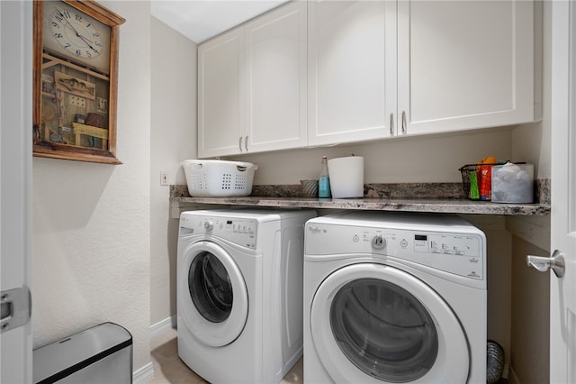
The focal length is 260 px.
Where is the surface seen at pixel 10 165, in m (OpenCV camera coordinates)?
(-0.43, -0.04, 0.40)

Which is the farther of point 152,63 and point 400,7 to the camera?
point 152,63

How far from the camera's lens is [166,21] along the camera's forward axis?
6.71ft

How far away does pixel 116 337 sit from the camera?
1.25 metres

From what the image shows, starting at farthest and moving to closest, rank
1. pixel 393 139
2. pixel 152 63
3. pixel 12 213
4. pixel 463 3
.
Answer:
1. pixel 152 63
2. pixel 393 139
3. pixel 463 3
4. pixel 12 213

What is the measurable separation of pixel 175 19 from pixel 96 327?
215 centimetres

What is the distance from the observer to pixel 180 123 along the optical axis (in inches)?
87.6

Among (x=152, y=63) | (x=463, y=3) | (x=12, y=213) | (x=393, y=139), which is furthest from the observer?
(x=152, y=63)

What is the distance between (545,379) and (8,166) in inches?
68.3

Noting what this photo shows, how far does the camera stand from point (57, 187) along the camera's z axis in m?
1.20

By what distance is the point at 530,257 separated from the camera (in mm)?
585

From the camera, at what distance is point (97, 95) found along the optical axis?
4.23 feet

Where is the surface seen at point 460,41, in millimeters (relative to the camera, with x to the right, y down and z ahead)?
(882, -771, 1322)

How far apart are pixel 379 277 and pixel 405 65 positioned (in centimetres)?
116

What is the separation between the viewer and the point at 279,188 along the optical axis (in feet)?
7.31

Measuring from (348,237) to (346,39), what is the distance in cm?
127

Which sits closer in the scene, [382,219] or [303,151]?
[382,219]

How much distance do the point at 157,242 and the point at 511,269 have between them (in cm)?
237

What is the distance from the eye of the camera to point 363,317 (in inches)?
47.3

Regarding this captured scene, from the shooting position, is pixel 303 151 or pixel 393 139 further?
pixel 303 151

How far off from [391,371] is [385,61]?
1.58 meters

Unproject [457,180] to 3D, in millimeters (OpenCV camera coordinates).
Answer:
(1041, -69, 1585)

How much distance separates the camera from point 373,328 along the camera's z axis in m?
1.18
